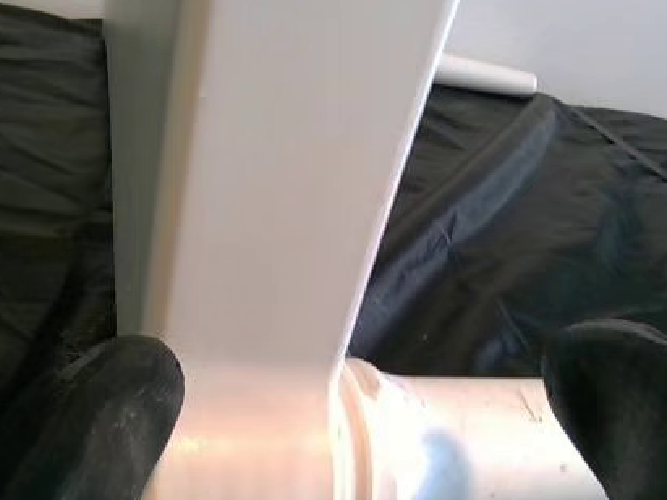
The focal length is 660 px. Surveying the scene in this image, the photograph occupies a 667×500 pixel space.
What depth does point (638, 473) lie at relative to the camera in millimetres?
77

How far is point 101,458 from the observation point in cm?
7.0

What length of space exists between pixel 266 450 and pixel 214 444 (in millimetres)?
10

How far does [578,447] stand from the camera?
0.095 metres

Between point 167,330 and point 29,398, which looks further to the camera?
point 167,330

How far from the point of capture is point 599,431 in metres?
0.086

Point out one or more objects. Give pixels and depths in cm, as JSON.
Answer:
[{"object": "ribbed collar", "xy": [246, 499], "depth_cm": 11.8}, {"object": "round white leg", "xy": [491, 460], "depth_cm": 14.8}]

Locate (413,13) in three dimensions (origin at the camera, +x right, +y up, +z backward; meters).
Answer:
(0.012, 0.034, -0.098)

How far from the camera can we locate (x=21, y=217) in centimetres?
27.2

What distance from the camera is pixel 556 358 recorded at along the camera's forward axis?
0.100 meters

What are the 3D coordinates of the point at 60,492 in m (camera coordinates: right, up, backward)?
(-0.027, -0.024, -0.061)

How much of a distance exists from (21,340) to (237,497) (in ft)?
0.429

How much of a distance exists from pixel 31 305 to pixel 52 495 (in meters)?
0.188

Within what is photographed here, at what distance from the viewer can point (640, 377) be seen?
0.080m

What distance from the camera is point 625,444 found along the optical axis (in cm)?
7.9

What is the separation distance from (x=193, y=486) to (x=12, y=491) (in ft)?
0.196
